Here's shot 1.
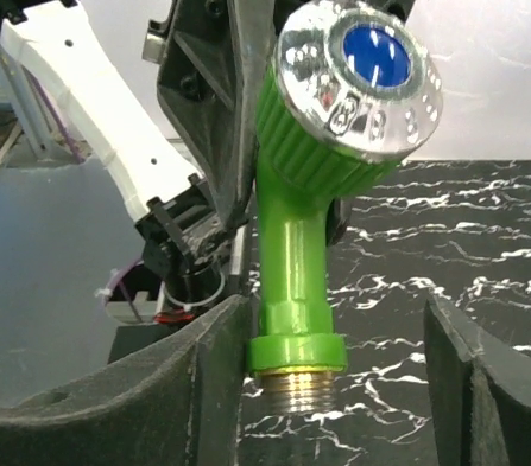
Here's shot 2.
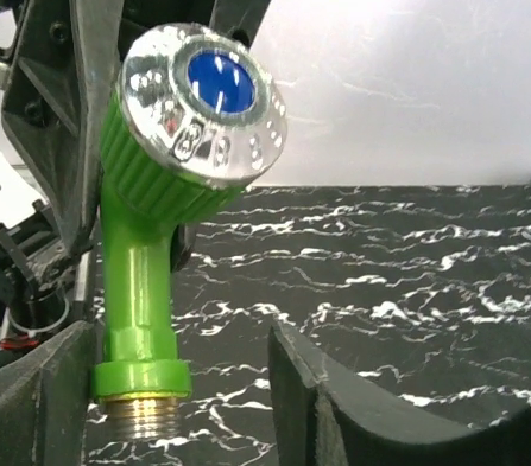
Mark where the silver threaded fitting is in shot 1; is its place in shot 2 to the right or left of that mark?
Left
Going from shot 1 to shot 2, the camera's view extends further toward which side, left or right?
Right
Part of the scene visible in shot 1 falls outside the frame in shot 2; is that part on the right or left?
Left
